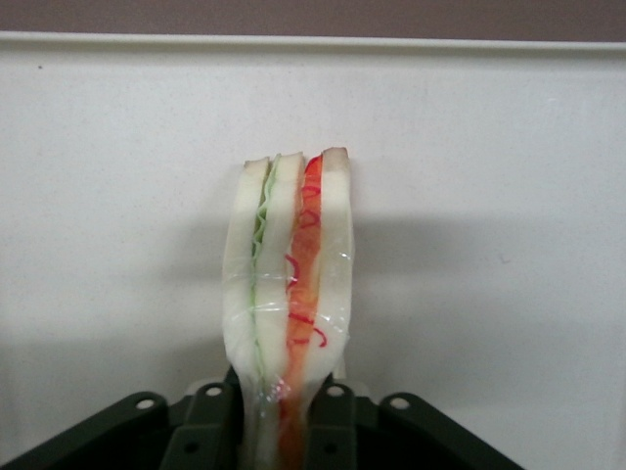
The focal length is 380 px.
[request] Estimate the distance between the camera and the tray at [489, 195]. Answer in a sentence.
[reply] The tray at [489, 195] sits about 0.197 meters away.
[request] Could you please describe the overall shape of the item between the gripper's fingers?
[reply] Tall, narrow wedge
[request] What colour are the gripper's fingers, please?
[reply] Black
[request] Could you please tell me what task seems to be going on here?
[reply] Gripping a wrapped sandwich
